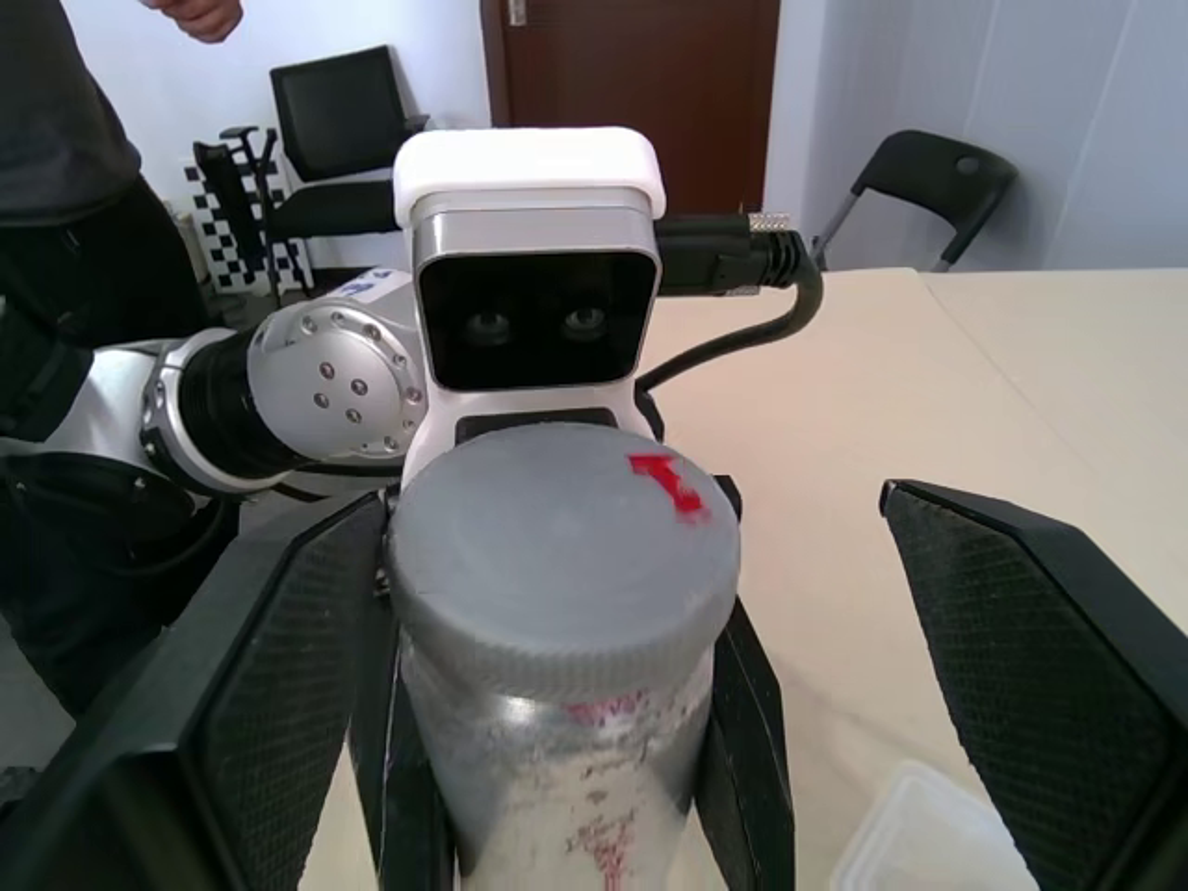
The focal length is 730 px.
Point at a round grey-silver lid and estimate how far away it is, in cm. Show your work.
Location: (563, 555)
Opposite edges: (392, 561), (739, 561)
Size in the image = 739 − 392 = 347 px
Physical size ≈ 4.1 cm
Depth = focal length × physical size ÷ size in the image = 730 × 4.1 ÷ 347 = 8.6 cm
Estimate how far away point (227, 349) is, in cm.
25.2
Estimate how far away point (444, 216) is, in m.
0.111
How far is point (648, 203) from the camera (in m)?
0.118
